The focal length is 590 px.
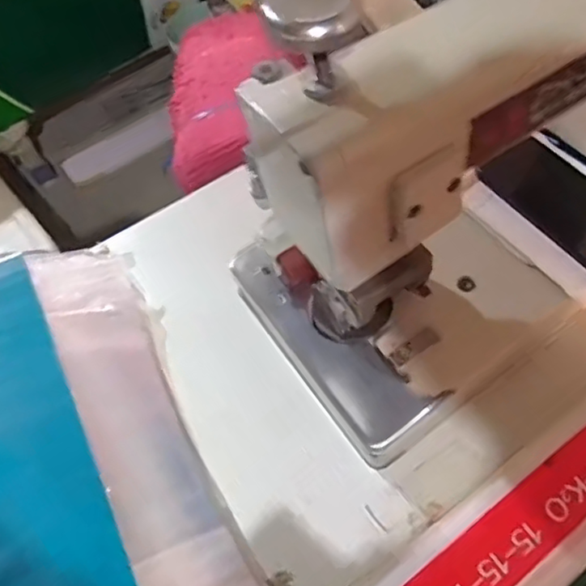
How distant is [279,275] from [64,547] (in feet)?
0.858

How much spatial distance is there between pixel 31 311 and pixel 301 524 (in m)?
0.304

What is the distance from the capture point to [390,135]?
326 mm

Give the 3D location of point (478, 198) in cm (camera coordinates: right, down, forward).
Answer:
(18.1, -9.2, 55.2)

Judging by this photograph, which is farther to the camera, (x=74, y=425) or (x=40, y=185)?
(x=40, y=185)

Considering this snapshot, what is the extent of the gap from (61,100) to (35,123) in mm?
99

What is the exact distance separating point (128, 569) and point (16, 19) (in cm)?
137.8

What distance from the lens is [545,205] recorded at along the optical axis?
594 mm

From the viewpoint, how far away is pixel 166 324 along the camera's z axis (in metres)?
0.629

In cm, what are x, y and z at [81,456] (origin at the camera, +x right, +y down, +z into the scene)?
(-15.9, 12.3, 48.7)

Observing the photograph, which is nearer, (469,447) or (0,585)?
(0,585)

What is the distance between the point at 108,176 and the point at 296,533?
133.5 centimetres

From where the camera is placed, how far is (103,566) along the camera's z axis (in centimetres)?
44.4

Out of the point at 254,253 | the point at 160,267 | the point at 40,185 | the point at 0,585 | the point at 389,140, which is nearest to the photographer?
the point at 389,140

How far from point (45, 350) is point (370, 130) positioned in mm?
365

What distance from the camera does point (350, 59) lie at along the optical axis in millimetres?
329

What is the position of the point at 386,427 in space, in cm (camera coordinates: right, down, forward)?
(7.6, 10.6, 47.2)

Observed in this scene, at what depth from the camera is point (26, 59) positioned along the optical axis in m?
1.502

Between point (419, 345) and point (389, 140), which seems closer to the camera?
point (389, 140)

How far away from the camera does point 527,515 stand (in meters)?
0.457

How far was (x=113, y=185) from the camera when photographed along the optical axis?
5.351ft

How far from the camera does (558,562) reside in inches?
17.11

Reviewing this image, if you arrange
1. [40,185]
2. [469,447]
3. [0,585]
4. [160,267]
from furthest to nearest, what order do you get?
1. [40,185]
2. [160,267]
3. [469,447]
4. [0,585]
